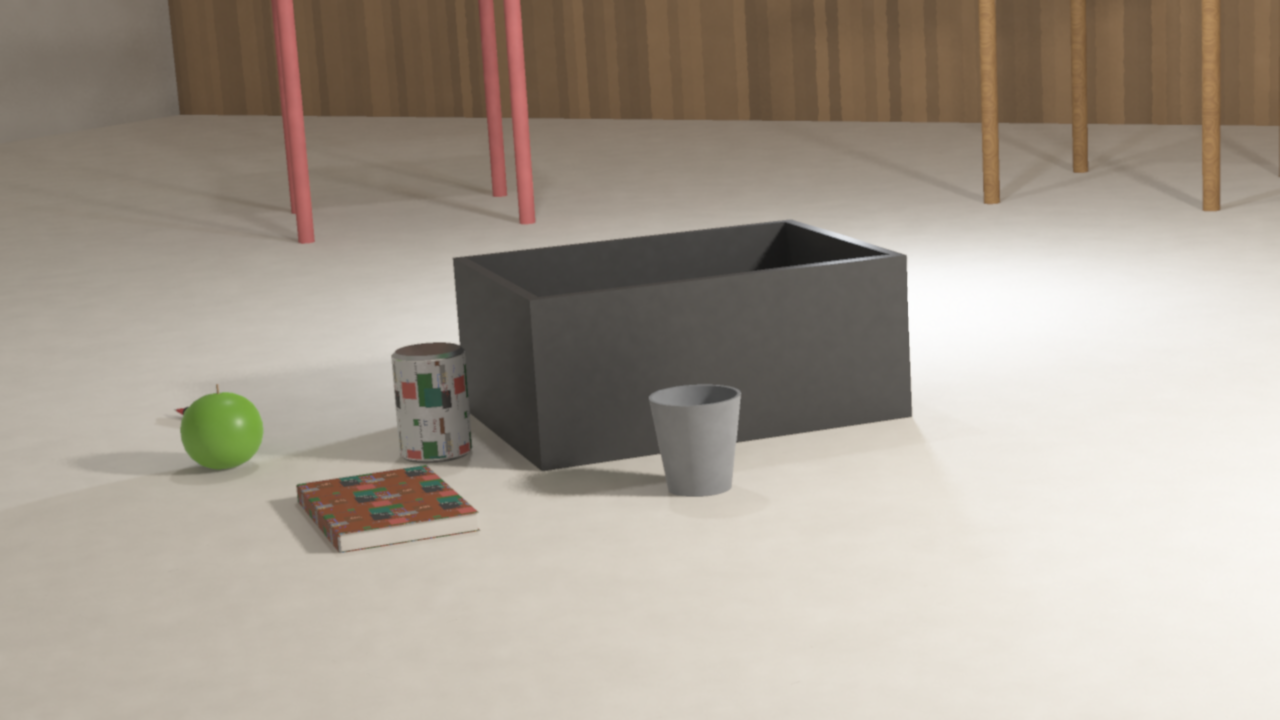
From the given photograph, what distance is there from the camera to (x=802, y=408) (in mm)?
2160

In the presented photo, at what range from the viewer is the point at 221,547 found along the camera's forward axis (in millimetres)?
1893

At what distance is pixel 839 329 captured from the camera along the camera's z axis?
2.158 m

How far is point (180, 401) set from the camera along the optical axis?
8.141ft

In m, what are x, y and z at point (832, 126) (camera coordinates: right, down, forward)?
(0.441, -0.534, 4.883)

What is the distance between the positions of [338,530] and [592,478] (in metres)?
0.287

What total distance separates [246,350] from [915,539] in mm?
1220

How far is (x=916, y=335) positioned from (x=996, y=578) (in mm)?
936

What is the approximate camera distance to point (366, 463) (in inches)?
84.70

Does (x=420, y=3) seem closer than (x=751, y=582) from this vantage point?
No

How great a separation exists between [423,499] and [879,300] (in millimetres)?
529

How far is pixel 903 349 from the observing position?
7.172ft

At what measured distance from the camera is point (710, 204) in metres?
3.784

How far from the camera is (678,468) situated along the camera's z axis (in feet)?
6.419

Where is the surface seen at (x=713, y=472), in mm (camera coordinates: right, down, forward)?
(67, 103, 1955)

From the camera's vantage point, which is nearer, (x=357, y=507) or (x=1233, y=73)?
(x=357, y=507)

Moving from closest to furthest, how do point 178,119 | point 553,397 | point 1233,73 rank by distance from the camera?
point 553,397
point 1233,73
point 178,119
